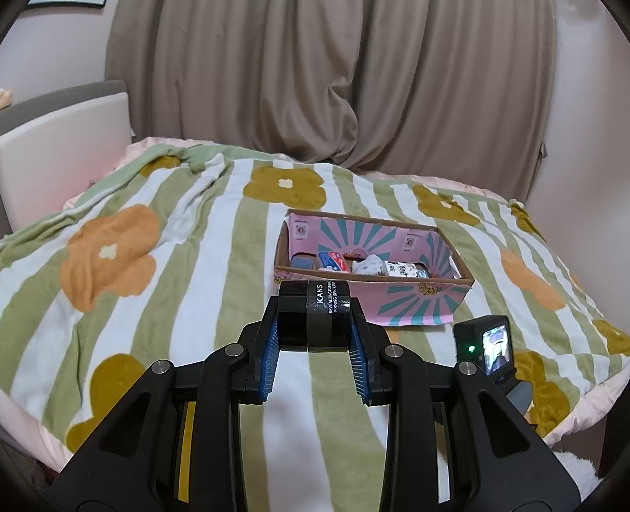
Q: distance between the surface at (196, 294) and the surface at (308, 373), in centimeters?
22.0
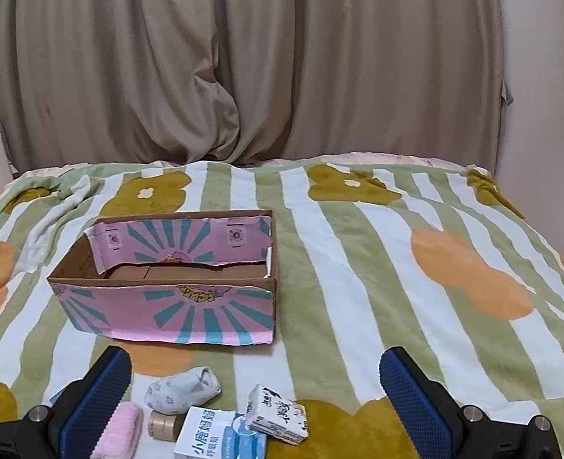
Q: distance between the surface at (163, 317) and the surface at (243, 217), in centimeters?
19.1
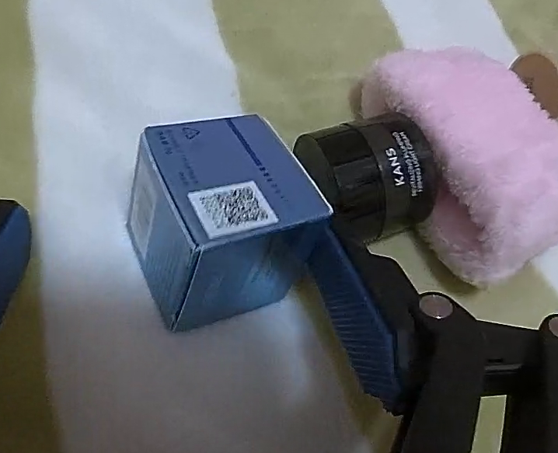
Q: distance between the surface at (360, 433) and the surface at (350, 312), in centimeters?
3.7
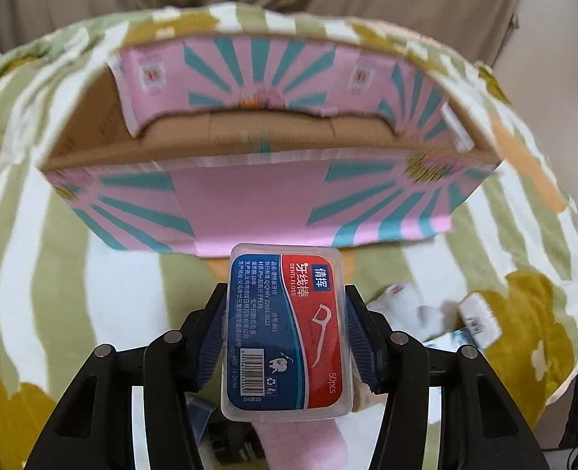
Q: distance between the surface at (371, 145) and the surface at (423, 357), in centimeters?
9.6
